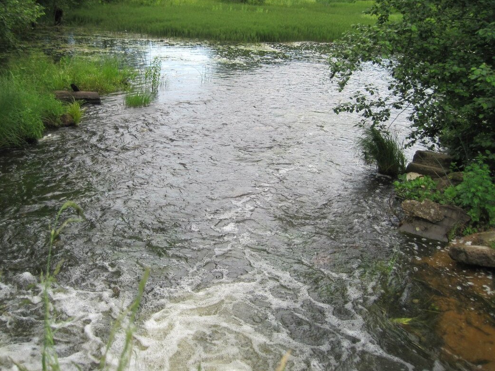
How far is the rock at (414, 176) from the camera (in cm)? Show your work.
Edges: (405, 179), (422, 175)
Actual size ≈ 28.5 cm
Size in pixels = sqrt((422 - 405)^2 + (179 - 175)^2) = 17 px
Focal length ≈ 450 px
Distance from the camera = focal length * actual size / size in pixels = 450 * 28.5 / 17 = 754.4 cm
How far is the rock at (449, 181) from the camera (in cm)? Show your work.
Edges: (436, 185), (463, 174)
Actual size ≈ 42.9 cm
Size in pixels = sqrt((463 - 436)^2 + (185 - 174)^2) = 29 px
Distance from the camera = focal length * actual size / size in pixels = 450 * 42.9 / 29 = 665.7 cm
